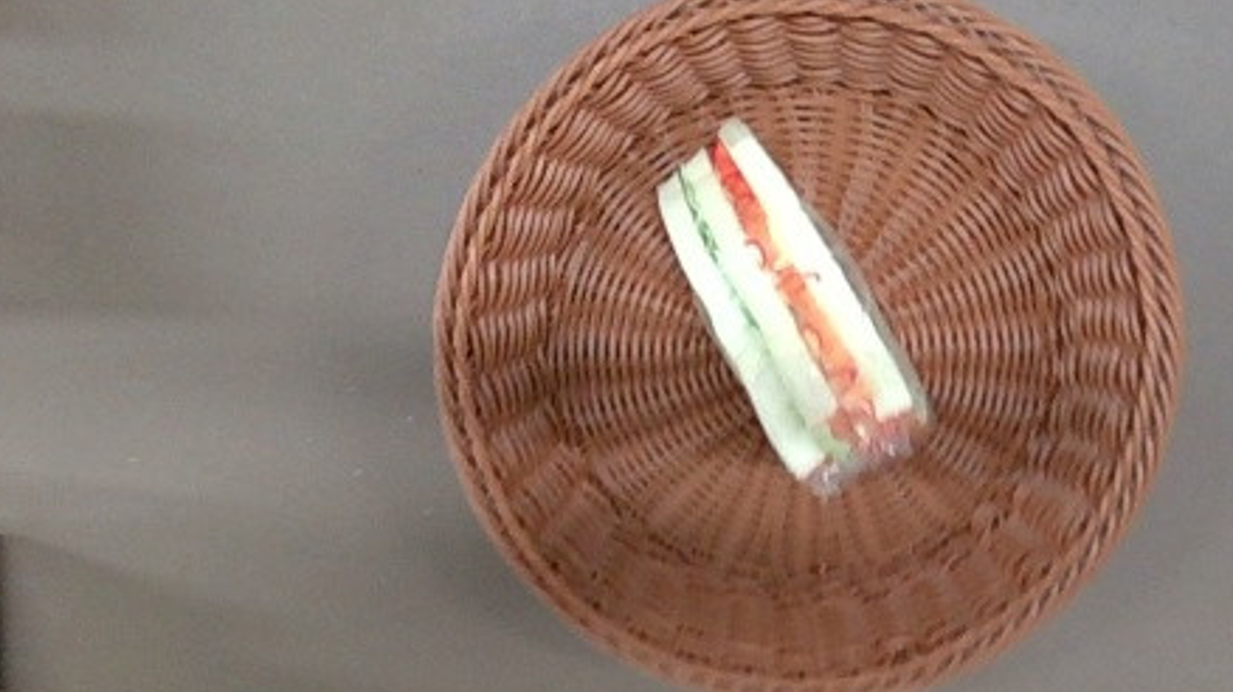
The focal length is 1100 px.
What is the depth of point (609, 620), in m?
0.46
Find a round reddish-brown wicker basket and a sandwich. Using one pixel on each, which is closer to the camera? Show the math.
Round reddish-brown wicker basket: pixel (505, 389), depth ~ 45.4 cm
Sandwich: pixel (789, 305), depth ~ 38.1 cm
Comparison: 38.1 < 45.4
Closer to the camera: sandwich
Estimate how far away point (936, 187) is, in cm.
44.9
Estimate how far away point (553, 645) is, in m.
0.52
